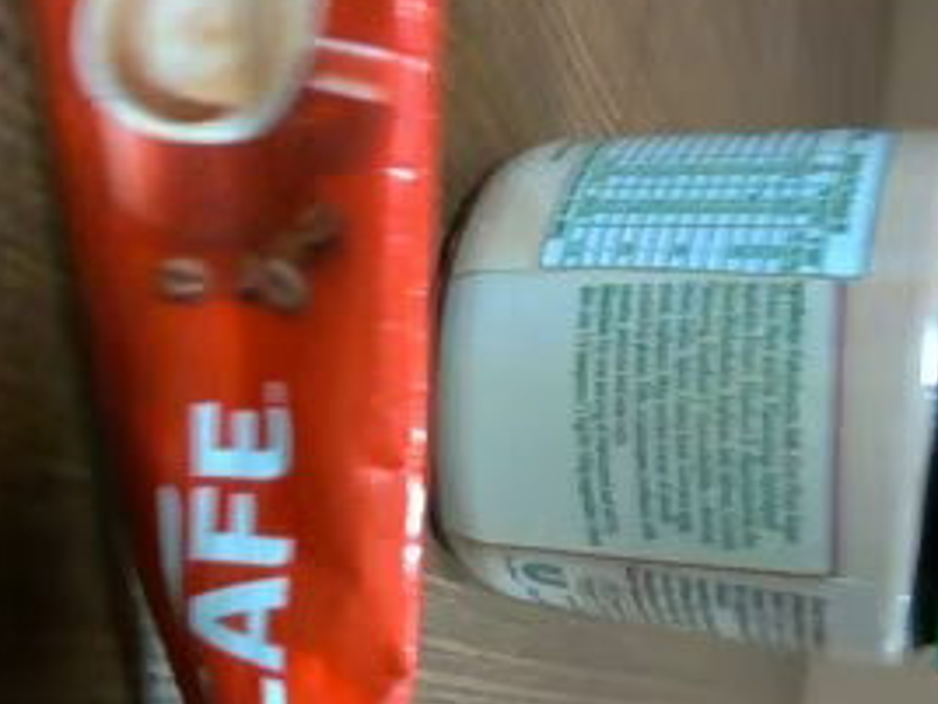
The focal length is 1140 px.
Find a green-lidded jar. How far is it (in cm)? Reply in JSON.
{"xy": [841, 418], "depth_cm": 12.0}
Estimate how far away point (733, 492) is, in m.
0.127
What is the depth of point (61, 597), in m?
0.093
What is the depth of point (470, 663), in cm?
17.3
